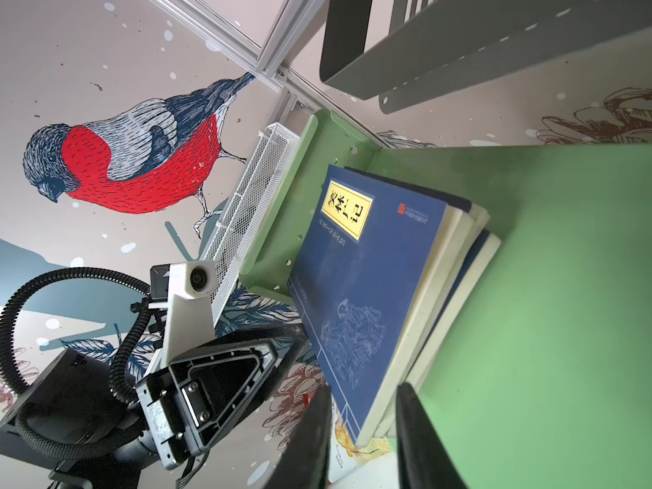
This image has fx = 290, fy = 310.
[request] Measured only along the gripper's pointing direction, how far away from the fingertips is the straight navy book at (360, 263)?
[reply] 4 inches
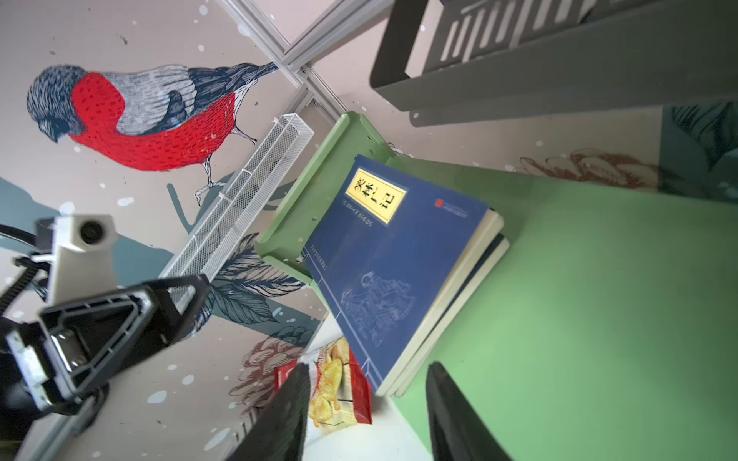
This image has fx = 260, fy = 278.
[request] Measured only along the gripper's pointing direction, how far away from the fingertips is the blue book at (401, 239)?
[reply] 4 inches
